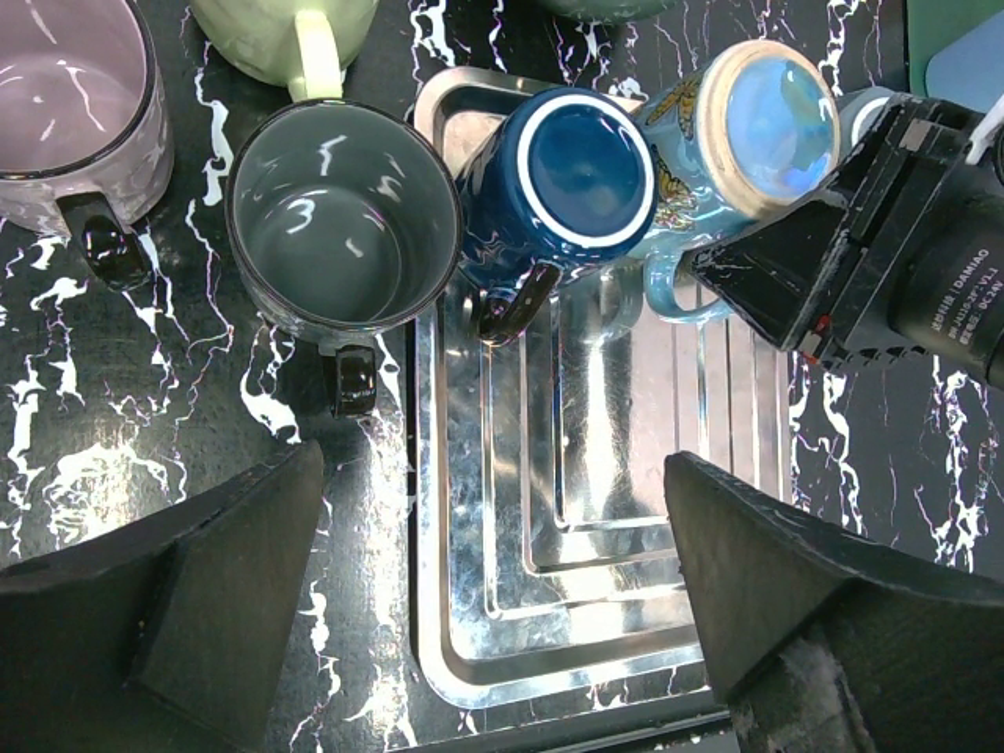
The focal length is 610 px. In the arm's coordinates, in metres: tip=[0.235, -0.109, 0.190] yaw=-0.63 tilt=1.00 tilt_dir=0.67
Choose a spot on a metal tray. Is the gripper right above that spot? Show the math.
Metal tray: pixel (552, 592)
Spot straight below the gripper: (365, 443)
Gap right in the picture ~ 0.109 m
Gap up in the picture ~ -0.085 m
Picture right, in the arm's axes = (cos(yaw), sin(yaw)) = (cos(-0.63), sin(-0.63)) = (0.808, -0.589)
Picture up, in the arm's axes = (-sin(yaw), cos(yaw)) = (0.589, 0.808)
Move = gap right * picture right + gap up * picture up = 0.109 * (0.808, -0.589) + (-0.085) * (0.589, 0.808) = (0.038, -0.133) m
Goal = tip + move = (0.235, -0.109) + (0.038, -0.133) = (0.273, -0.242) m
Length of the move = sqrt(0.038**2 + (-0.133)**2) = 0.138 m
Lined up (within 0.02 m)? 0.138 >= 0.02, so no
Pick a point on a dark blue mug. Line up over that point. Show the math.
Dark blue mug: pixel (556, 189)
Spot straight below the gripper: (365, 443)
Gap right in the picture ~ 0.066 m
Gap up in the picture ~ 0.115 m
Picture right, in the arm's axes = (cos(yaw), sin(yaw)) = (cos(-0.63), sin(-0.63)) = (0.808, -0.589)
Picture up, in the arm's axes = (-sin(yaw), cos(yaw)) = (0.589, 0.808)
Move = gap right * picture right + gap up * picture up = 0.066 * (0.808, -0.589) + 0.115 * (0.589, 0.808) = (0.121, 0.054) m
Goal = tip + move = (0.235, -0.109) + (0.121, 0.054) = (0.356, -0.055) m
Length of the move = sqrt(0.121**2 + 0.054**2) = 0.133 m
Already lined up (within 0.02 m)? 0.133 >= 0.02, so no
